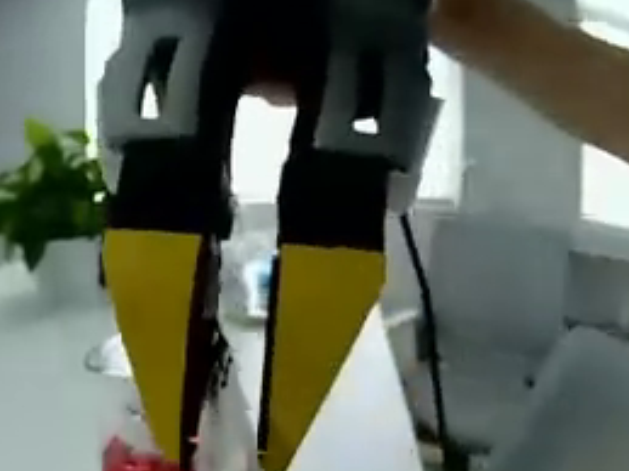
<question>What distance is pixel x=282, y=122 from the camera at?
A. 2256 mm
B. 1600 mm</question>
<answer>A</answer>
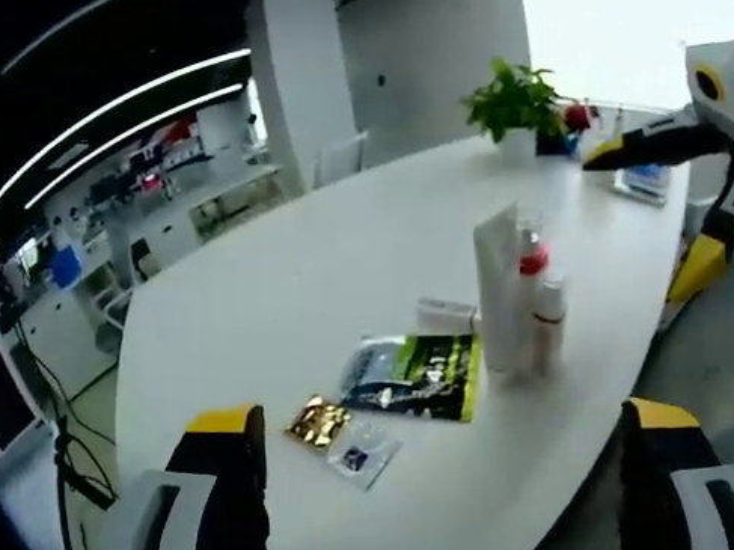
<question>What distance is pixel x=365, y=348 from the camera at?
A. 716 mm
B. 410 mm
C. 234 mm</question>
<answer>B</answer>
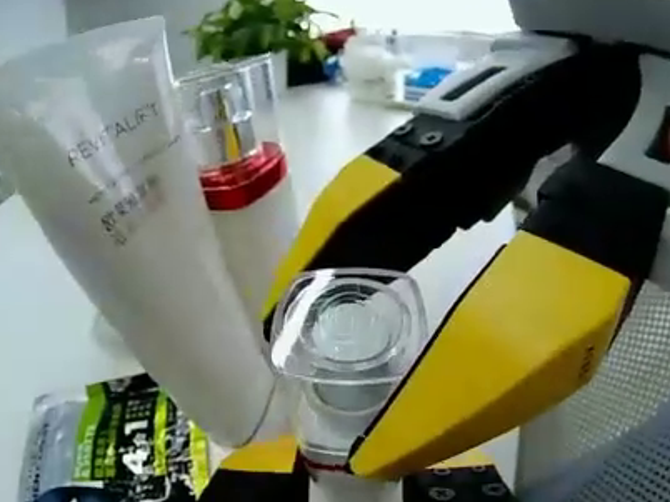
<question>What distance is pixel x=395, y=406 from the camera at?
A. 34 mm
B. 24 mm
C. 47 mm
D. 66 mm</question>
<answer>C</answer>
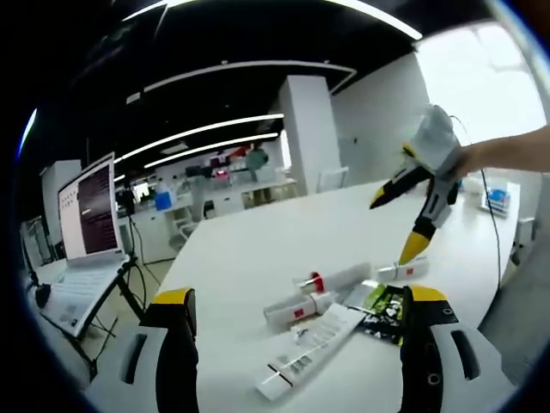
<question>What distance is pixel x=428, y=118 from the camera at?
A. 141 mm
B. 213 mm</question>
<answer>A</answer>
